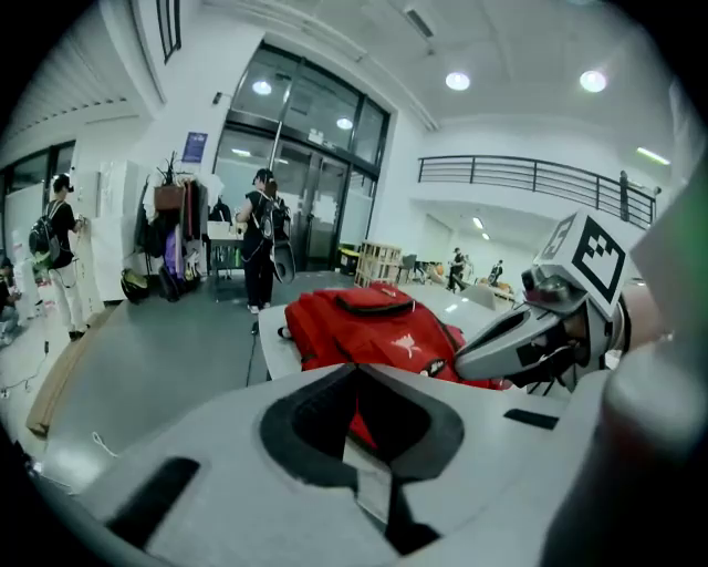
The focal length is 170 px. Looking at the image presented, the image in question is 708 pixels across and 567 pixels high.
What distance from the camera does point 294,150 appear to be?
2480mm

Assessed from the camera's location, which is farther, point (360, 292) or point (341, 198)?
point (341, 198)

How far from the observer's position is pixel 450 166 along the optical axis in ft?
11.95

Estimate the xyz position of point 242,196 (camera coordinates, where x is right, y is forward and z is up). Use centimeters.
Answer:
(-182.1, 225.6, 141.6)

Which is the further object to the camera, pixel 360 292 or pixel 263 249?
pixel 263 249

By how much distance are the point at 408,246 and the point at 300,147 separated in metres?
4.09

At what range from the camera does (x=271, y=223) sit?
1.40m

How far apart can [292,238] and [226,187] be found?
4.846ft

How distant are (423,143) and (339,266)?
4.62 metres

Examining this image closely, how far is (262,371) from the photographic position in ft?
3.50

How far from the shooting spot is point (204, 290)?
179.5 cm

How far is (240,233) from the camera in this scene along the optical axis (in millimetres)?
1751

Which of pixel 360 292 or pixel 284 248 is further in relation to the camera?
pixel 284 248

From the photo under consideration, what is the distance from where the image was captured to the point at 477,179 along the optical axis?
10.588 feet

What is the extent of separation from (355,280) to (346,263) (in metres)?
0.66

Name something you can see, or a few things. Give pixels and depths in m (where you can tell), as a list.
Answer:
- balcony railing [532, 175]
- person [262, 239]: 1.509 m

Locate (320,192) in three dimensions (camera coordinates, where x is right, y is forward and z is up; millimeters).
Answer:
(-701, 3128, 1857)

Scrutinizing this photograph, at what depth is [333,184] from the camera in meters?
3.25
